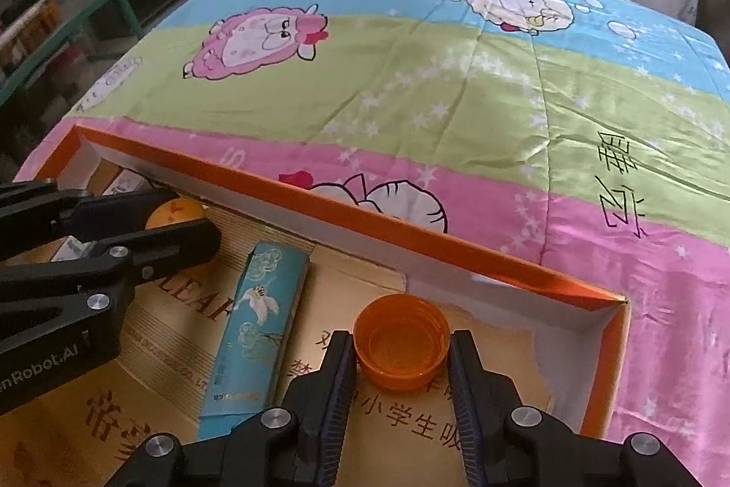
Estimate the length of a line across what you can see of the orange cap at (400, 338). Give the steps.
Physical size ≈ 3.0 cm
Opposite edges: (388, 388), (411, 295)
Size in the image = sqrt((411 - 388)^2 + (388 - 295)^2) = 96 px
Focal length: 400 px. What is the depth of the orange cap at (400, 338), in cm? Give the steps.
Distance from the camera = focal length * physical size / size in the image = 400 * 3.0 / 96 = 12.5 cm
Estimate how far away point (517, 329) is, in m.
0.126
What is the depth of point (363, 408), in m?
0.118
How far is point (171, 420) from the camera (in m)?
0.115
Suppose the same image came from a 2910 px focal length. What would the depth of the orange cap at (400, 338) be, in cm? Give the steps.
Distance from the camera = focal length * physical size / size in the image = 2910 * 3.0 / 96 = 90.9 cm
